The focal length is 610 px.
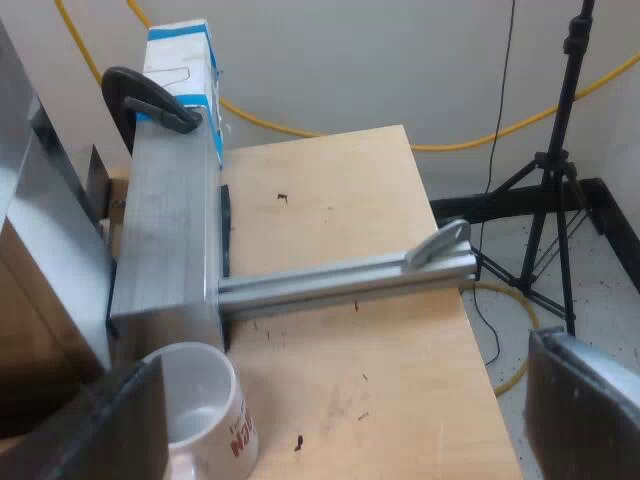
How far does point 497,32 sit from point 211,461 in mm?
1026

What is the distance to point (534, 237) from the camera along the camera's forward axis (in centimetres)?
132.0

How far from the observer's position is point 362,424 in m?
0.49

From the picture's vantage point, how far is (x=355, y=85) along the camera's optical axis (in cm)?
122.1

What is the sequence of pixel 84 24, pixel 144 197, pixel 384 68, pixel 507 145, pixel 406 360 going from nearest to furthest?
1. pixel 406 360
2. pixel 144 197
3. pixel 84 24
4. pixel 384 68
5. pixel 507 145

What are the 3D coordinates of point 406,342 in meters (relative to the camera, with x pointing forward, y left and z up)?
(0.536, -0.068, -0.080)

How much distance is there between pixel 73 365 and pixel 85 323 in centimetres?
3.9

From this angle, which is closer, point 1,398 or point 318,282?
point 1,398

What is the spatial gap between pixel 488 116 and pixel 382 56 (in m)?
0.29

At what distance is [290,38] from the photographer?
3.704 feet

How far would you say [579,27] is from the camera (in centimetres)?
91.3

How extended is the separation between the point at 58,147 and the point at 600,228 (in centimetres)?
142.9

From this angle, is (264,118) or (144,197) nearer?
(144,197)

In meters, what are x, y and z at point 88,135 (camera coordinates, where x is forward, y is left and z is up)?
(1.233, 0.481, 0.232)

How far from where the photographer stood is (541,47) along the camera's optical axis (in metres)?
1.22

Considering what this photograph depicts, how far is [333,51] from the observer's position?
3.808 ft

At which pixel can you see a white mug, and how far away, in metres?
(205,405), 0.475 metres

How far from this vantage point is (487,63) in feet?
4.02
